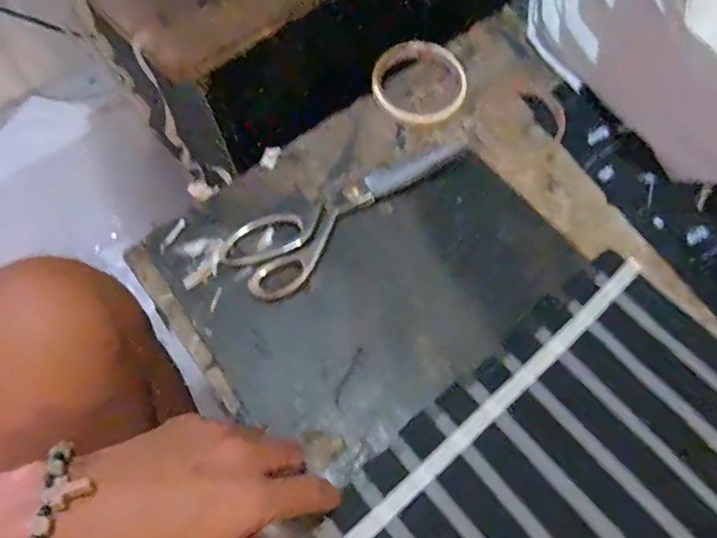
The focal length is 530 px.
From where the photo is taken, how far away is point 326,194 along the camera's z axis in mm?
462

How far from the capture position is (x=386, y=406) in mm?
391

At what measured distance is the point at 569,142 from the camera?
1.598 ft

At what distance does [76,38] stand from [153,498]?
902 mm

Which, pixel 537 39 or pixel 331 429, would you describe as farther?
pixel 537 39

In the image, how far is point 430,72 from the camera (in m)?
0.513

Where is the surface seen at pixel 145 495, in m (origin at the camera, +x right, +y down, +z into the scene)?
(-0.107, 0.114, 0.267)

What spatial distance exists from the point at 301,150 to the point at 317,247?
0.107 m

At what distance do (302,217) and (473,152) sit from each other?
0.168 m

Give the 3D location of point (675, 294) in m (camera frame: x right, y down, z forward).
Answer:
(0.260, 0.021, 0.426)

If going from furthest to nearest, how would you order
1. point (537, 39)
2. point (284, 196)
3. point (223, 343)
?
point (537, 39)
point (284, 196)
point (223, 343)

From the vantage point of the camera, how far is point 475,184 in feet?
1.531

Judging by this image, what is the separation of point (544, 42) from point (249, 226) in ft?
1.109

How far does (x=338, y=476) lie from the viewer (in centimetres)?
36.7

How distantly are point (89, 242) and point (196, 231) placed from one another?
77.2cm

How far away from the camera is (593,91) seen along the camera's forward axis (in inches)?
19.74

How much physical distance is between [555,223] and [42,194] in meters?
0.966

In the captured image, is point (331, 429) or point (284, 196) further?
point (284, 196)

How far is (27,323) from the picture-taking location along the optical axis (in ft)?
1.140

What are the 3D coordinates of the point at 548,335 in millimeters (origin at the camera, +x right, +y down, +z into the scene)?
(150, 53, 413)

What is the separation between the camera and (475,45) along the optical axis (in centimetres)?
53.0

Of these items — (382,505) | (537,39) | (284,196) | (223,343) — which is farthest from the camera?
(537,39)

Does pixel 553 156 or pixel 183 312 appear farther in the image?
pixel 553 156
